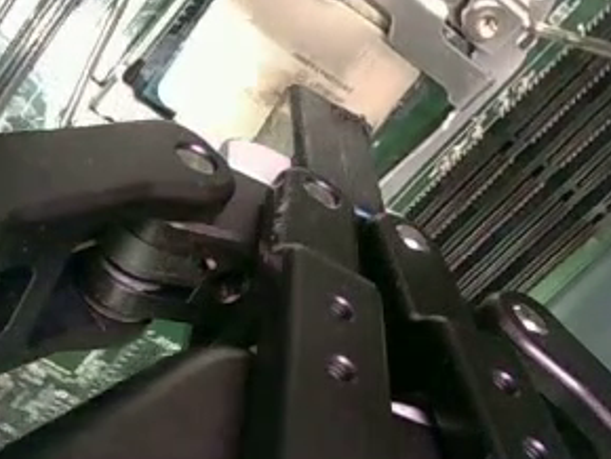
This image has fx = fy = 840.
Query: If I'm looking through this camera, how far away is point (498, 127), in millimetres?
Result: 188
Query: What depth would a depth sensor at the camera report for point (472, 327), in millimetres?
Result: 115
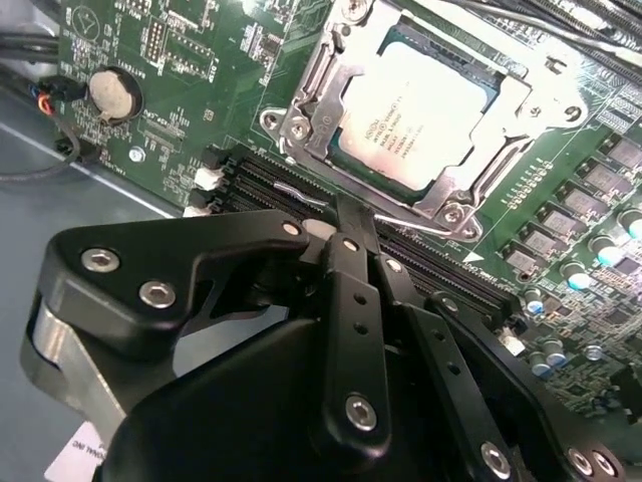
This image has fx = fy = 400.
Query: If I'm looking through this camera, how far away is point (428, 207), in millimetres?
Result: 159
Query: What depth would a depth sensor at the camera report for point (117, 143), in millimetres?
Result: 187
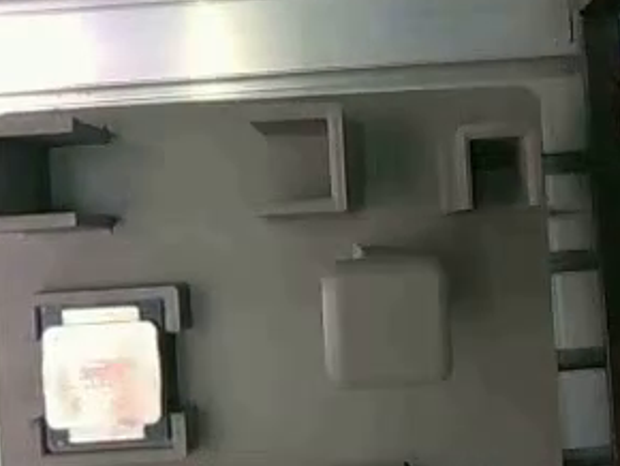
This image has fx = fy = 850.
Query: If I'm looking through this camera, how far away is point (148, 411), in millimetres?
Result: 325
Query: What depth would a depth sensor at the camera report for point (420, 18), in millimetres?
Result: 336
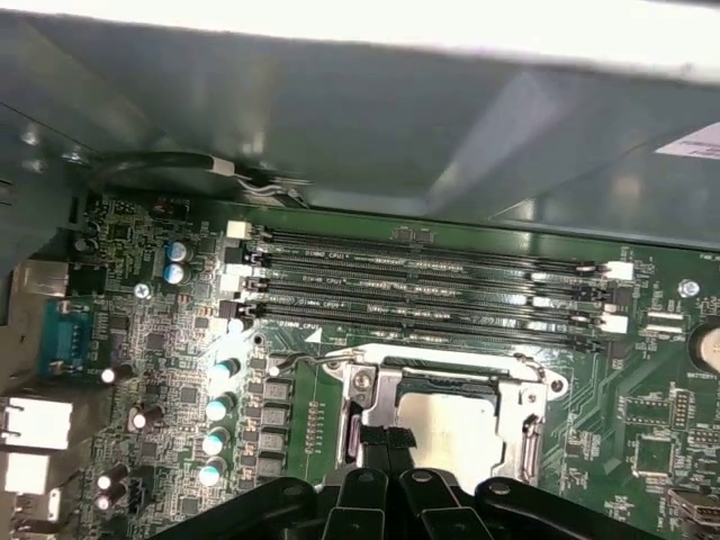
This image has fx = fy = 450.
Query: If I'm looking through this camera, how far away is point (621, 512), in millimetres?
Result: 189
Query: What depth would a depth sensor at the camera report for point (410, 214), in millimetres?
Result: 186
